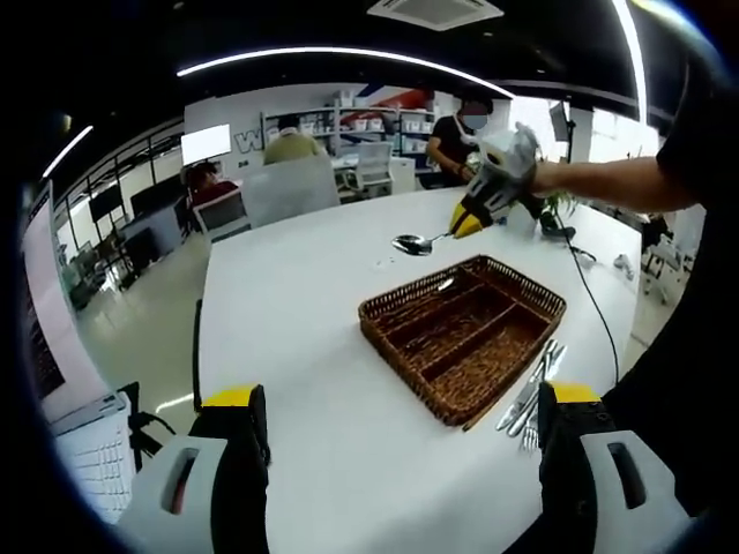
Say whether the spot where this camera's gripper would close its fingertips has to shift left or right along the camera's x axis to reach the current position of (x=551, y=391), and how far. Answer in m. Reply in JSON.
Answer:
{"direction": "right", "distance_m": 0.073}

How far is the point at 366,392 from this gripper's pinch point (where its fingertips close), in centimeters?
23.3

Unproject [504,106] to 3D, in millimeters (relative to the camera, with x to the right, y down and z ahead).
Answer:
(2809, -4479, 4472)

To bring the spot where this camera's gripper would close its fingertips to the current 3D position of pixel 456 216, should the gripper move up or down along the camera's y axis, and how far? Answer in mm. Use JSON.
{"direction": "up", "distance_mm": 156}

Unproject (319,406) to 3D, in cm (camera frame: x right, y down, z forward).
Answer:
(-10.3, 17.2, 30.0)

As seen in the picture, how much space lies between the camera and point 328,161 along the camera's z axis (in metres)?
1.084

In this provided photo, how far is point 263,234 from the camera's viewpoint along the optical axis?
0.839 meters

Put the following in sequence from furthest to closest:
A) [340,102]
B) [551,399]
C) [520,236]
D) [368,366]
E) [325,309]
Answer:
1. [340,102]
2. [520,236]
3. [325,309]
4. [368,366]
5. [551,399]

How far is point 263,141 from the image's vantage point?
3494 mm

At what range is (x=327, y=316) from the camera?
466 millimetres

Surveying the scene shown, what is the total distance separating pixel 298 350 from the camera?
1.283 feet

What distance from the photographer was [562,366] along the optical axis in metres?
0.342

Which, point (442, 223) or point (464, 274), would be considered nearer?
point (464, 274)

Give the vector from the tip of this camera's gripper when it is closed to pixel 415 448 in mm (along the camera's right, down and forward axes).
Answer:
(31, 159, 135)

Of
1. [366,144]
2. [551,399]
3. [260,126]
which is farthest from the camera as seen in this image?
[260,126]

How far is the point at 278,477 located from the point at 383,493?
131 millimetres

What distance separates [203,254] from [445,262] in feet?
10.424

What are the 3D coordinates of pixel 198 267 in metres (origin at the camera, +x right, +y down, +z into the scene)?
(-2.297, -0.199, 2.195)

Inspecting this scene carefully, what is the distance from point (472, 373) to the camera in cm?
34.9

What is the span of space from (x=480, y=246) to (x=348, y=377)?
573mm

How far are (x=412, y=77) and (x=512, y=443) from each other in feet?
19.360

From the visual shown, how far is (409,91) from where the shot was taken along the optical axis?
13.909 feet

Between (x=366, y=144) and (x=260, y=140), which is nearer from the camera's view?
(x=366, y=144)

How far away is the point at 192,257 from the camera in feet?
7.870

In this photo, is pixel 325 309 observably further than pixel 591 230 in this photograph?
No

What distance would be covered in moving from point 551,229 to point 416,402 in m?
0.843

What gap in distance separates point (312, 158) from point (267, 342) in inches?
38.01
